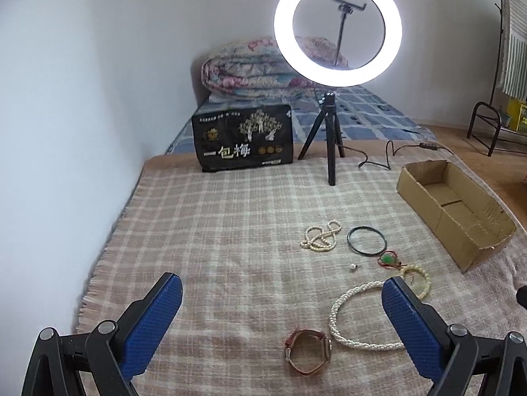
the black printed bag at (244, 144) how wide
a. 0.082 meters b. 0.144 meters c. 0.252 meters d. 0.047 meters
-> b. 0.144 meters
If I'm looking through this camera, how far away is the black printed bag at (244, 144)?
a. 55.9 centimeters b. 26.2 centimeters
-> a. 55.9 centimeters
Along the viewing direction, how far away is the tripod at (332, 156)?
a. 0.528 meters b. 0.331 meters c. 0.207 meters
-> a. 0.528 meters
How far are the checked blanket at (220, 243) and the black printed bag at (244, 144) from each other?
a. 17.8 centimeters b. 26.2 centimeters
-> b. 26.2 centimeters
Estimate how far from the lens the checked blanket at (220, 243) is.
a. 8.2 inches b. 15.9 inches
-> b. 15.9 inches
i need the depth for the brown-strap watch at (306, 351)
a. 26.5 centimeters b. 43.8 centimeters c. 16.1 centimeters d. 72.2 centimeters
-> a. 26.5 centimeters
